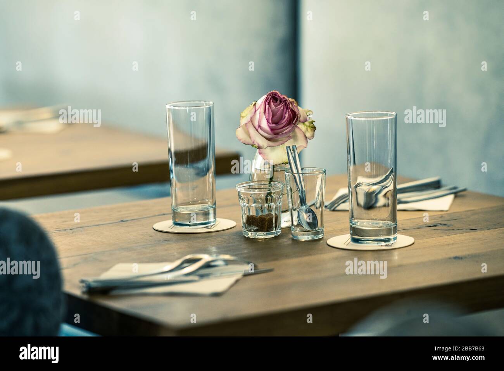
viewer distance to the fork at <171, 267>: 1.2 meters
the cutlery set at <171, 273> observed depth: 1.2 meters
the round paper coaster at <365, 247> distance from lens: 1.3 meters
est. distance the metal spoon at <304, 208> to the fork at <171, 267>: 0.2 meters
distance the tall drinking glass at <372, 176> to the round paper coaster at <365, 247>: 0.1 meters
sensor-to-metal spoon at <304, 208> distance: 1.3 meters
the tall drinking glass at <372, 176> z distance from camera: 1.2 meters
